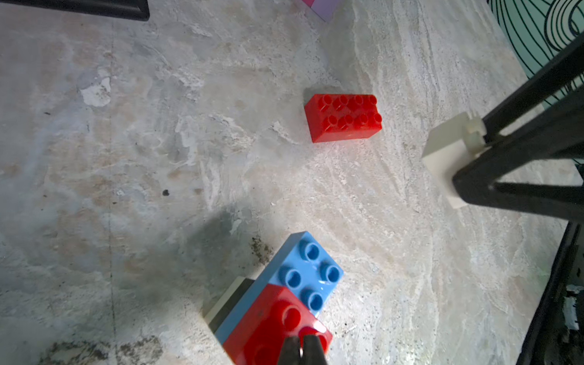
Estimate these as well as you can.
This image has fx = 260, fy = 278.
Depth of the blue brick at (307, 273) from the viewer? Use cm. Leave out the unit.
13.7
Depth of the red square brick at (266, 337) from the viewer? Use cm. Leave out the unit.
11.1
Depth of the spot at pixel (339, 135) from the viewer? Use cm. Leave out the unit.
22.4
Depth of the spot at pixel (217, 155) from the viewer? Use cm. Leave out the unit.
19.0
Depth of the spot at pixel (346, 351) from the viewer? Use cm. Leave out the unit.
18.8
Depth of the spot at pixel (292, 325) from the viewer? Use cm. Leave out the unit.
11.4
